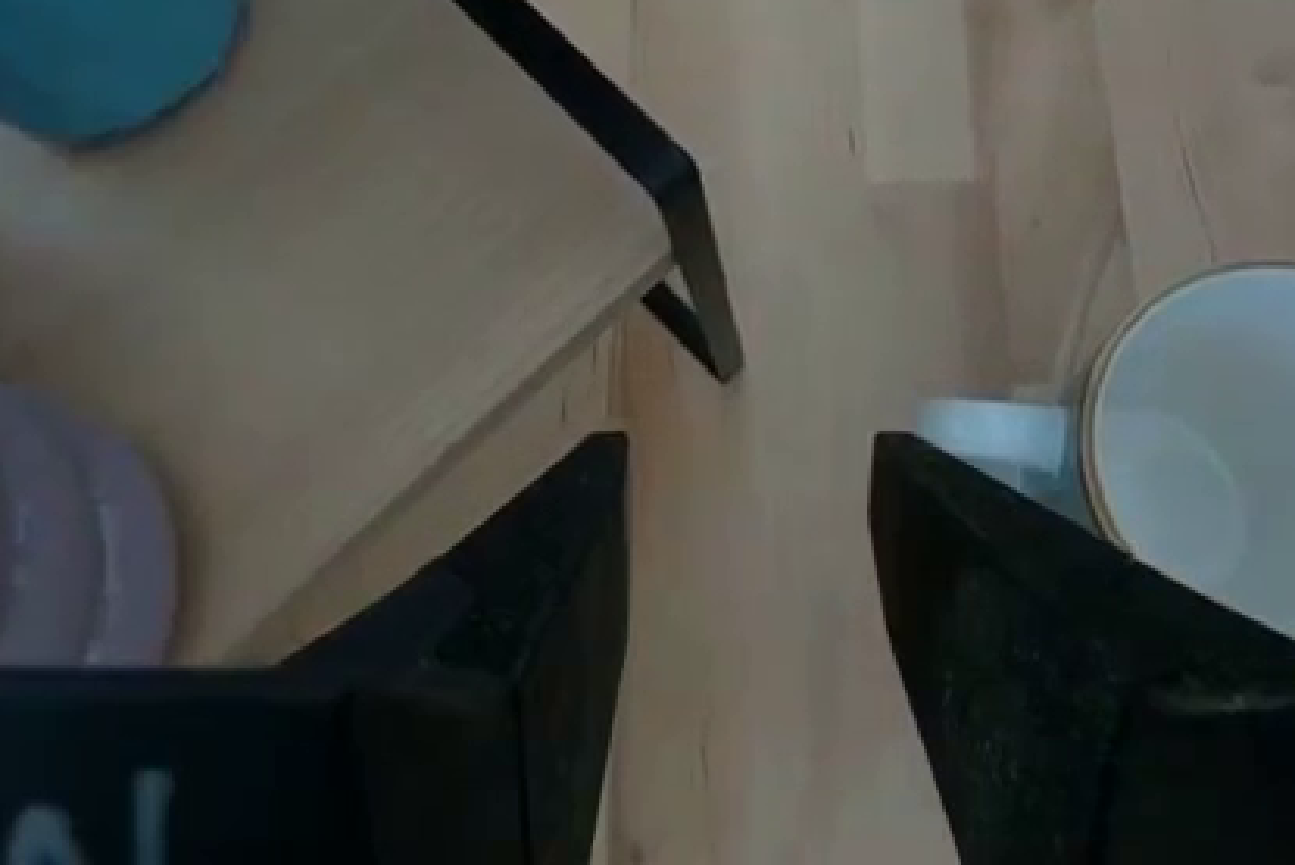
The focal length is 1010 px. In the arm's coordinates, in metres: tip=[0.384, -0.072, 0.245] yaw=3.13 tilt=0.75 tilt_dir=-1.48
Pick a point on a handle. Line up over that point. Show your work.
Handle: pixel (996, 432)
Where the gripper would land: (785, 655)
Gap right in the image ≈ 0.056 m
Gap up in the image ≈ 0.046 m
Image right, in the arm's axes = (cos(yaw), sin(yaw)) = (cos(3.13), sin(3.13)) = (-1.000, 0.012)
Image up, in the arm's axes = (-sin(yaw), cos(yaw)) = (-0.012, -1.000)
Move = gap right × image right + gap up × image up = 0.056 × (-1.000, 0.012) + 0.046 × (-0.012, -1.000) = (-0.057, -0.045) m
Target = tip + move = (0.384, -0.072) + (-0.057, -0.045) = (0.327, -0.117) m
Distance to move = √((-0.057)² + (-0.045)²) = 0.073 m
Lined up before the move (within 0.02 m)? 0.073 ≥ 0.02, so no
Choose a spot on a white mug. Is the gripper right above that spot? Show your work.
White mug: pixel (1280, 448)
Where the gripper would land: (785, 655)
Gap right in the image ≈ 0.133 m
Gap up in the image ≈ 0.044 m
Image right, in the arm's axes = (cos(yaw), sin(yaw)) = (cos(3.13), sin(3.13)) = (-1.000, 0.012)
Image up, in the arm's axes = (-sin(yaw), cos(yaw)) = (-0.012, -1.000)
Move = gap right × image right + gap up × image up = 0.133 × (-1.000, 0.012) + 0.044 × (-0.012, -1.000) = (-0.134, -0.042) m
Target = tip + move = (0.384, -0.072) + (-0.134, -0.042) = (0.250, -0.114) m
Distance to move = √((-0.134)² + (-0.042)²) = 0.140 m
Lined up (within 0.02 m)? 0.140 ≥ 0.02, so no
